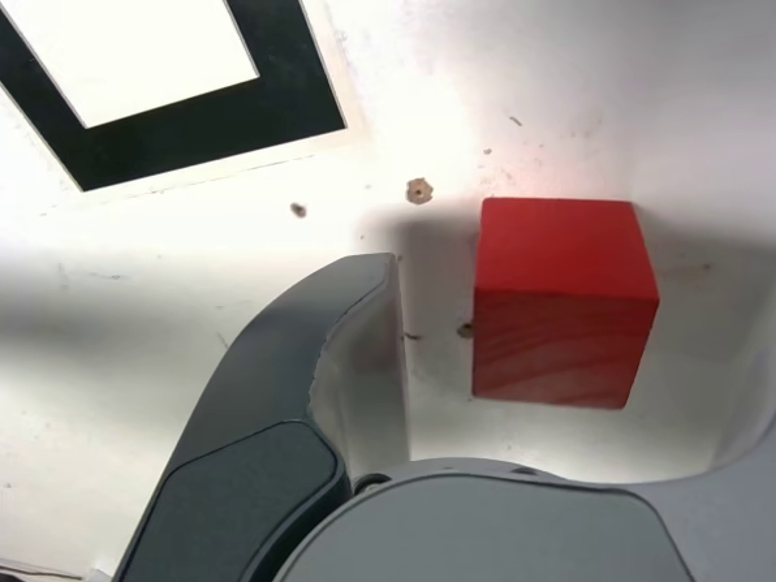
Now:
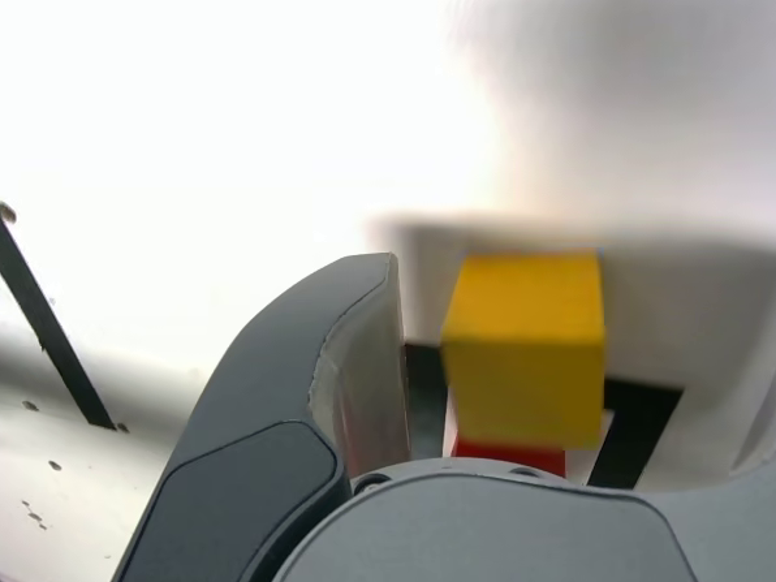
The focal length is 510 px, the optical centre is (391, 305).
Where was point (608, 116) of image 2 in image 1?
out of view
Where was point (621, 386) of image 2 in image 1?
out of view
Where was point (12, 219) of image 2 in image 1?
out of view
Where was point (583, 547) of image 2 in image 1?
on the gripper
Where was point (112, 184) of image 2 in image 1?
out of view
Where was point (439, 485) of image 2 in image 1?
on the gripper
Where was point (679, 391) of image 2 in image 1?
out of view
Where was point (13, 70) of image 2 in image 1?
out of view
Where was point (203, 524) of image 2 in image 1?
on the gripper
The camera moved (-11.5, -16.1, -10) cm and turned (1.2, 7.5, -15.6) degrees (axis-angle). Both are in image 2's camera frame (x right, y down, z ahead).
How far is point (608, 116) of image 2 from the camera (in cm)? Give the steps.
Match in image 1: out of view, so can't triangulate
Estimated depth: about 12.6 cm
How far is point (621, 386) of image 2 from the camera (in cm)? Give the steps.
Match in image 1: out of view, so can't triangulate
Estimated depth: about 17.6 cm
